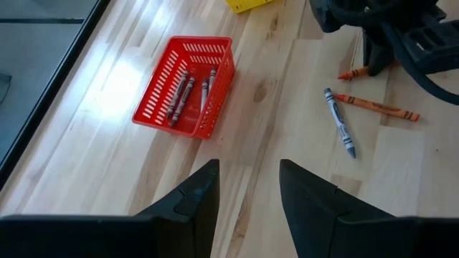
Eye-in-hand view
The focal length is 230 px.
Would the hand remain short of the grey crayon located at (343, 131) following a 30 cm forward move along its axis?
no
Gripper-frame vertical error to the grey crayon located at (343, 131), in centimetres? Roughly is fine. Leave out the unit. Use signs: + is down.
4
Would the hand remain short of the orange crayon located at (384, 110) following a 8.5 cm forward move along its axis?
yes
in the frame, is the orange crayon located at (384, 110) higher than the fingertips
yes
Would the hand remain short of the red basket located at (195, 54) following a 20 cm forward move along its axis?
yes
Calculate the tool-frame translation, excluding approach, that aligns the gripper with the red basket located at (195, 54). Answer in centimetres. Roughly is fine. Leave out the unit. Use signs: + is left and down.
7, -4
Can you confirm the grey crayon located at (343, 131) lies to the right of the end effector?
yes
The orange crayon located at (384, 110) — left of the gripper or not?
no
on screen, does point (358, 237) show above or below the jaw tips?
below
